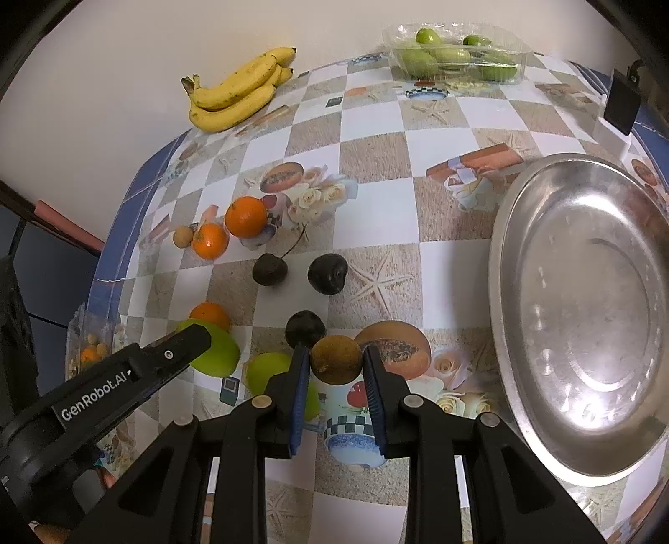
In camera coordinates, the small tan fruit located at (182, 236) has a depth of 25.9 cm.
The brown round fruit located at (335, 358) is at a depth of 11.6 cm.
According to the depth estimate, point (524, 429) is 8.7 cm from the camera.
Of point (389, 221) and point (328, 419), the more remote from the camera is point (389, 221).
